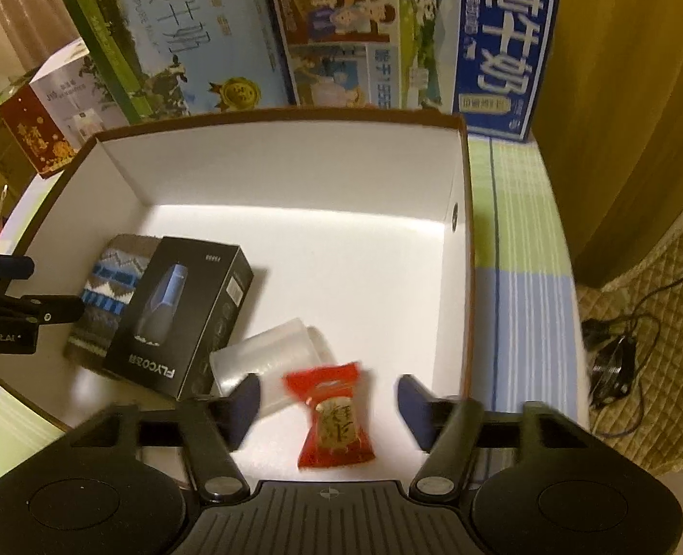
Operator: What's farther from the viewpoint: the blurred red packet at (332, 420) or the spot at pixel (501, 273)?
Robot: the spot at pixel (501, 273)
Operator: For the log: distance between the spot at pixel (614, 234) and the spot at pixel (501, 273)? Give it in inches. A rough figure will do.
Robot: I'd say 22in.
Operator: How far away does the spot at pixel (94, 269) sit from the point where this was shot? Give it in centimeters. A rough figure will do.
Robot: Maybe 30cm.
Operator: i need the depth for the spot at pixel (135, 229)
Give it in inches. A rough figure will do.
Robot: 14in.
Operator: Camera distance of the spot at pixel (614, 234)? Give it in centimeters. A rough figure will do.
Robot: That's 61cm.
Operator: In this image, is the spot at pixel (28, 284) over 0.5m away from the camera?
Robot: Nope
